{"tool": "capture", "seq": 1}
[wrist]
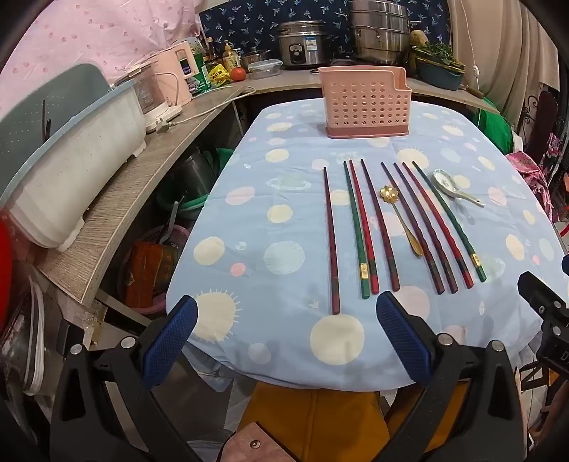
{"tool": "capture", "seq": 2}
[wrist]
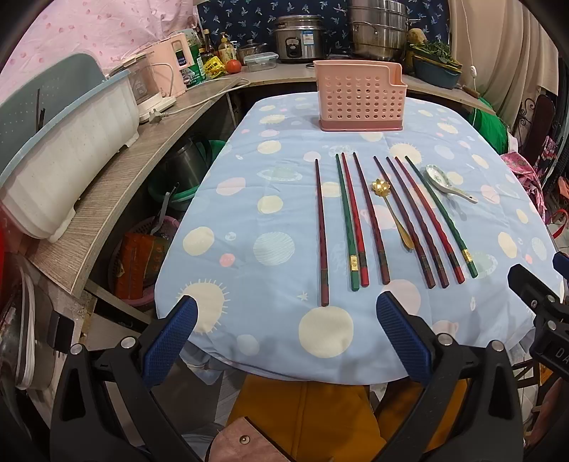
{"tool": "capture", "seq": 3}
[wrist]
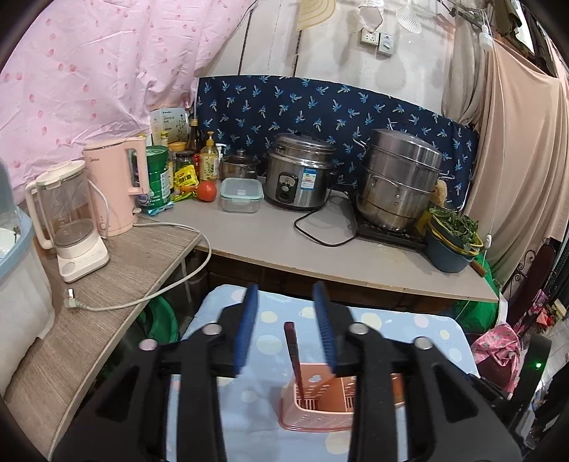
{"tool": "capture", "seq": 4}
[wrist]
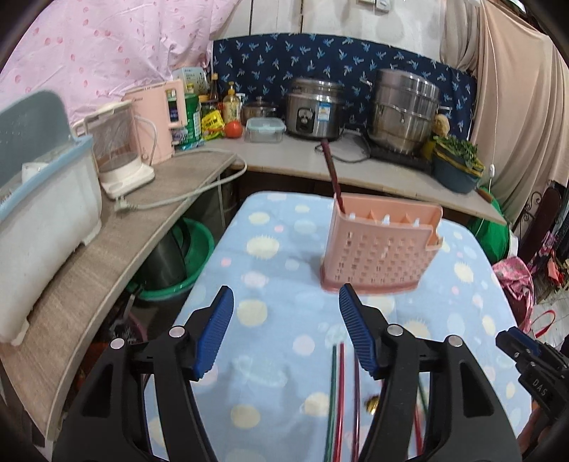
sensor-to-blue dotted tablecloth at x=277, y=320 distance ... 29.9 centimeters
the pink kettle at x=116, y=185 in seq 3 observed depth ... 41.9 centimeters
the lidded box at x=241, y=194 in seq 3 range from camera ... 70.3 centimeters
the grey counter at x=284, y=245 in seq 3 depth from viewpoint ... 61.4 centimeters
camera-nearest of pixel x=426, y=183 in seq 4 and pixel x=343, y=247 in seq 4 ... Pixel x=343, y=247 in seq 4
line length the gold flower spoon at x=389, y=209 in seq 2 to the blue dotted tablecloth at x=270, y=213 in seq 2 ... 16.1 centimeters
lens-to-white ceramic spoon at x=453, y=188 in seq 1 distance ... 27.3 centimeters
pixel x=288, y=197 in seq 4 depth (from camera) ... 56.9 centimeters
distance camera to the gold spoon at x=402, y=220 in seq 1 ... 26.0 centimeters
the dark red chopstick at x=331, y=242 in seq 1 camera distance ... 25.9 centimeters
